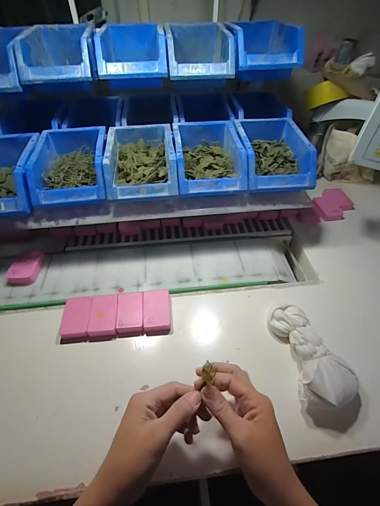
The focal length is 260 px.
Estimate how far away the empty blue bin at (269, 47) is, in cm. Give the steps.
Endpoints: (226, 28), (304, 28)
Physical size ≈ 15.7 cm
Size in the image = 304 - 226 = 78 px
Distance from the camera = focal length * physical size / size in the image = 260 * 15.7 / 78 = 52.3 cm
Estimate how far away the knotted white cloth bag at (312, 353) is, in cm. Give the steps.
Endpoints: (291, 304), (337, 408)
Physical size ≈ 17.0 cm
Size in the image = sqrt((337 - 291)^2 + (408 - 304)^2) = 114 px
Distance from the camera = focal length * physical size / size in the image = 260 * 17.0 / 114 = 38.8 cm
